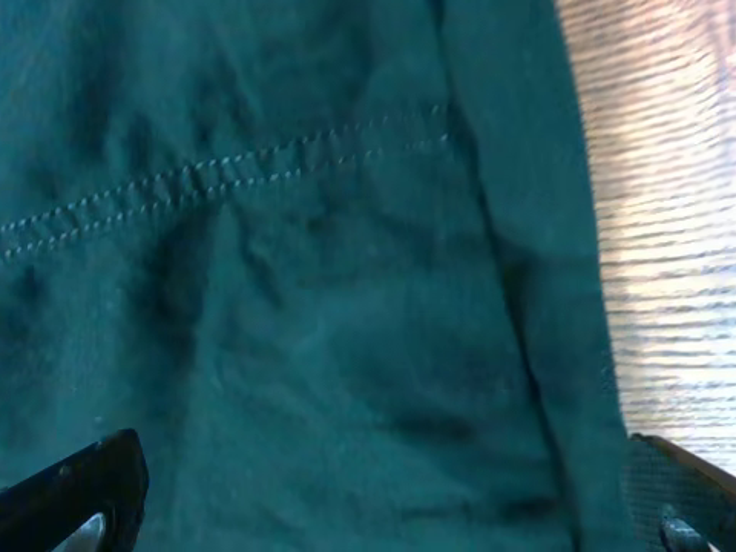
> Give me the range from the camera to the point at (289,322). Say it as you would aloud.
sixteen centimetres
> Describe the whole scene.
A dark teal-green piece of fabric fills most of the view, with a double row of pale stitching and a long fold running down its right side. To the right is a pale brown, wood-like surface with fine lines and shiny reflections. Dark gripper fingers poke in at the bottom left and bottom right corners.
> The point at (680,419) and the point at (186,124): which is further from the camera?
the point at (186,124)
> Is distance camera to the point at (678,118) smaller than 4 centimetres? Yes or no?
no
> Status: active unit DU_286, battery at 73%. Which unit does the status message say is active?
DU_286
> What's the depth to the cloth at (262,307)? Say it as you would aloud.
sixteen centimetres
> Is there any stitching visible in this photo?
Yes, there is.
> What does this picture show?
It shows a close-up of wrinkled dark teal-green fabric on a wood-like surface, with dark gripper fingers at the lower corners.
